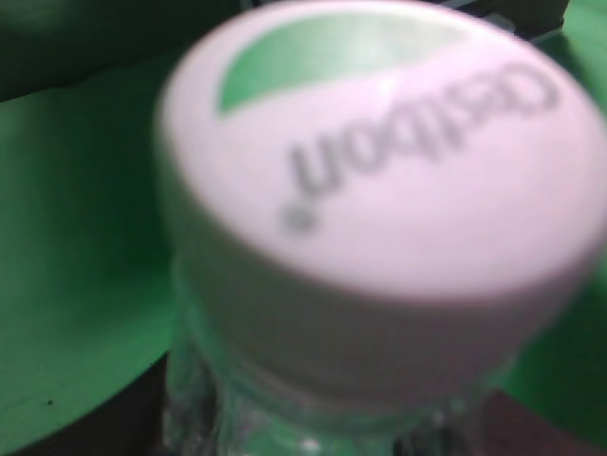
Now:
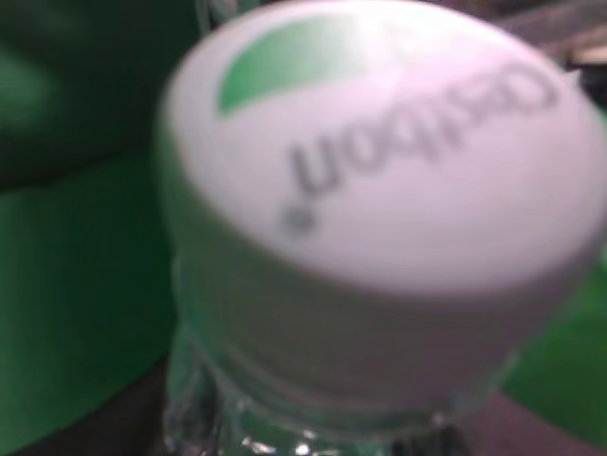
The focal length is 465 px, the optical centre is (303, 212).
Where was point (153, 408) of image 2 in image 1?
on the gripper
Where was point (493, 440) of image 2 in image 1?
on the gripper
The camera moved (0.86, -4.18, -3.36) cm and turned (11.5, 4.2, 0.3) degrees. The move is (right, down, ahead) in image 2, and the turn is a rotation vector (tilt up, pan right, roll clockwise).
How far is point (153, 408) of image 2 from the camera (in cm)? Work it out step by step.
Same point in image 1: it moves with the camera, so can't triangulate
Depth ≈ 7.1 cm
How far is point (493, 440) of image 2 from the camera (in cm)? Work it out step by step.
Same point in image 1: it moves with the camera, so can't triangulate
Depth ≈ 6.3 cm
